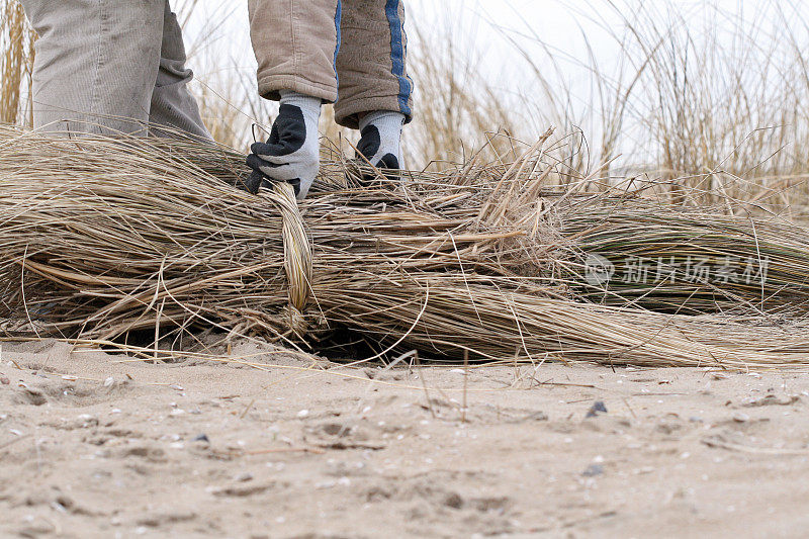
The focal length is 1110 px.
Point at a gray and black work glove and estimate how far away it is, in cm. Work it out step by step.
Position in the image: (288, 147)
Edge pixels: (254, 193), (308, 96)
Size in pixels = √((308 − 254)² + (193 − 96)²) = 111 px
Real size ≈ 17.0 cm
Distance from the camera = focal length × real size ÷ size in pixels = 1110 × 17.0 ÷ 111 = 170.0 cm
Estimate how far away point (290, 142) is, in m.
1.685
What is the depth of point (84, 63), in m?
1.838
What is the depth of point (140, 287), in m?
1.673
